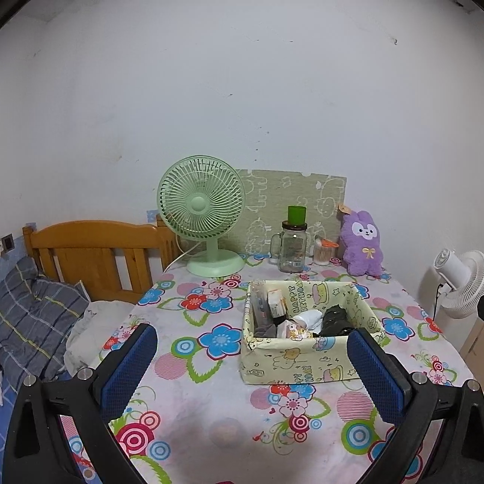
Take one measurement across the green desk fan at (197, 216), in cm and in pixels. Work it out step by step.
Physical size ≈ 19.5 cm
Edge pixels: (161, 216), (239, 217)
Apparent size = sqrt((239 - 161)^2 + (217 - 216)^2) = 78 px
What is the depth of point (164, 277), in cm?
61.0
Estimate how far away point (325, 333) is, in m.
0.328
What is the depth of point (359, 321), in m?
0.333
